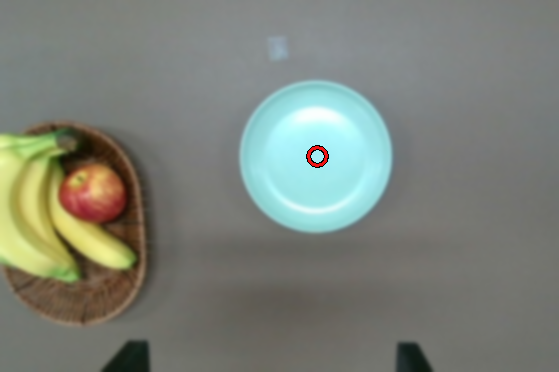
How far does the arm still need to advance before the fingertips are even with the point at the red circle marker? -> 16.2 inches.
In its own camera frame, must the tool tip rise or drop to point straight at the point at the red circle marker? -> Up.
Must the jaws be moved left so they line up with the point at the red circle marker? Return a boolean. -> False
